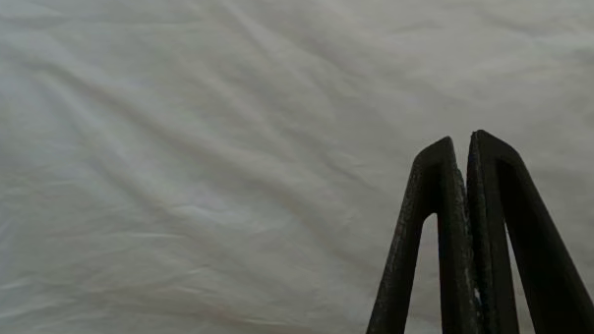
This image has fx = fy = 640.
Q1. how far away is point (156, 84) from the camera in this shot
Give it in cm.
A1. 56.0 cm

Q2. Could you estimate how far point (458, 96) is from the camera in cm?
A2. 50.9 cm

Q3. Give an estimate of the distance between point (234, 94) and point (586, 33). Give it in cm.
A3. 29.0 cm

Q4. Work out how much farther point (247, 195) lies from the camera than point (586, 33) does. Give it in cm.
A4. 9.4 cm

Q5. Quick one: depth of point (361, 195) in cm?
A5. 55.8 cm

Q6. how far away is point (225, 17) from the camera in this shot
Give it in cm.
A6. 53.8 cm

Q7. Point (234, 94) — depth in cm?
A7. 55.0 cm

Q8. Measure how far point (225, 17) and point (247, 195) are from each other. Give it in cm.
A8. 15.2 cm

